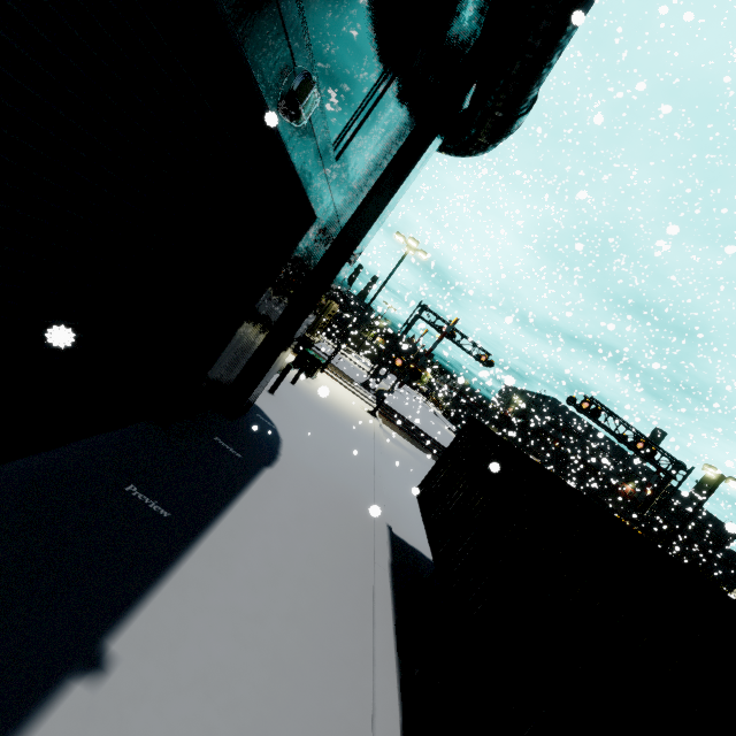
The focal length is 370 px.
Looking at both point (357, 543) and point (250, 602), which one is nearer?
point (250, 602)

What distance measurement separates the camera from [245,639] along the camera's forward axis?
3830mm

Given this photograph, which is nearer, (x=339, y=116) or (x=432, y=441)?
(x=339, y=116)

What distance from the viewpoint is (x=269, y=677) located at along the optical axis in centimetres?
364

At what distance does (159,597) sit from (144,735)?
3.72ft

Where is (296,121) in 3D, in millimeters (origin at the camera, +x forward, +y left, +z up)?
(3697, 722, 2478)

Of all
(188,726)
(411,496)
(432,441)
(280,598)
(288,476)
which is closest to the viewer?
(188,726)

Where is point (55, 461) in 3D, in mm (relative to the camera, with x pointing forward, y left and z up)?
(4262, 3616, -1085)

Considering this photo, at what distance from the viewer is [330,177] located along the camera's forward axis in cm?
575

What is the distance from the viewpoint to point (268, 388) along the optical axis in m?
12.6

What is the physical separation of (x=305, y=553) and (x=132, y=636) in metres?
2.88

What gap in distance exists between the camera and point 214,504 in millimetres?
5426

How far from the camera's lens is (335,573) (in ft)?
19.2

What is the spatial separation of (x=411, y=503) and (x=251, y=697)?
383 inches

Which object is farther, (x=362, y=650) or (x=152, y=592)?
(x=362, y=650)

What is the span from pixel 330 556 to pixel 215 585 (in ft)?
7.86

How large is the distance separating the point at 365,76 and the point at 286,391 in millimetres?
10548

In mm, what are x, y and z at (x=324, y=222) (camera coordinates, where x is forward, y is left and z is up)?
(6855, 803, 2710)

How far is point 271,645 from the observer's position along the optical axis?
3969 mm

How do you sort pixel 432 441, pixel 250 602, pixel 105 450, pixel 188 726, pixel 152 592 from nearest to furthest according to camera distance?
pixel 188 726, pixel 152 592, pixel 250 602, pixel 105 450, pixel 432 441

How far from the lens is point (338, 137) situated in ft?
17.6

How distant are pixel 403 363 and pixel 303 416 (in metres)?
10.2

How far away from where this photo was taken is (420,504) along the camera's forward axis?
27.9ft
